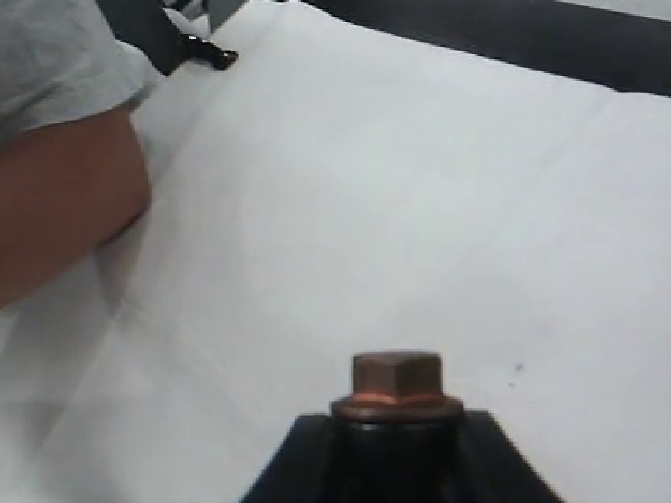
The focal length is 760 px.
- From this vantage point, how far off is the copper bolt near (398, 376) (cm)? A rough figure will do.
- 11 centimeters.
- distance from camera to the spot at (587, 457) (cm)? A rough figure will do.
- 34 centimeters.
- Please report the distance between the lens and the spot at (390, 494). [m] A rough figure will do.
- 0.10 meters.
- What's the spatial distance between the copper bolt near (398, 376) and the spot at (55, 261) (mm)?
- 465 millimeters.
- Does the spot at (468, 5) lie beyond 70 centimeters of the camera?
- No.
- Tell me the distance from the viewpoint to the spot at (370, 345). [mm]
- 439 millimeters.
